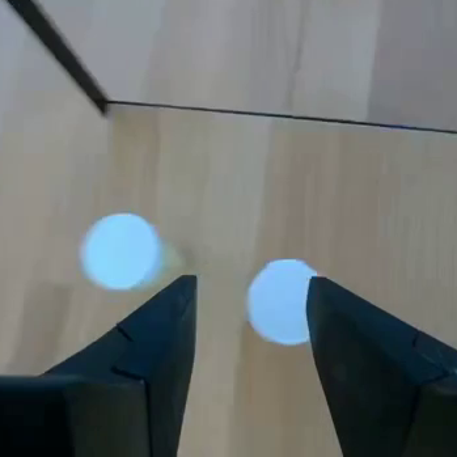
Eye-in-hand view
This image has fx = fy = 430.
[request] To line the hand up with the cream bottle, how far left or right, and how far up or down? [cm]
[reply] right by 1.1 centimetres, down by 1.5 centimetres
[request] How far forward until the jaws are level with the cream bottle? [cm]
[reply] about 2.5 centimetres
